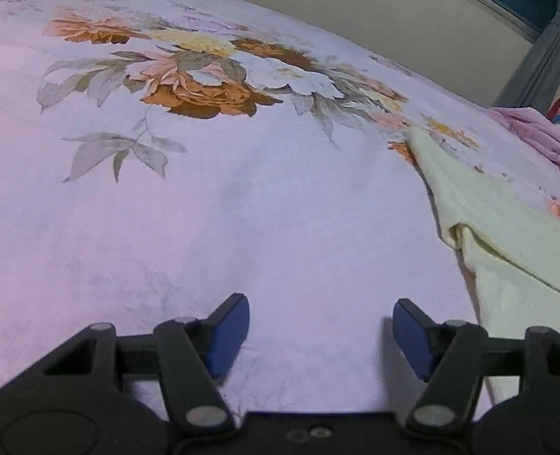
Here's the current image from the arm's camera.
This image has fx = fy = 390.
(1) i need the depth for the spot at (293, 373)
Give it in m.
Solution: about 0.116 metres
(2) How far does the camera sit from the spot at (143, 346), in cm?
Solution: about 9.1 centimetres
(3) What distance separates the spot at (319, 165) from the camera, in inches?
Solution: about 9.6 inches
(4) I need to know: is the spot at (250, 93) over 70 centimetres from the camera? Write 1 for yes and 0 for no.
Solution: 0
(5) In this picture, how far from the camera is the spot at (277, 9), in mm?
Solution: about 1494 millimetres
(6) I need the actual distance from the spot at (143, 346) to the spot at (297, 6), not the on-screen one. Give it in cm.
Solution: about 170.0 centimetres
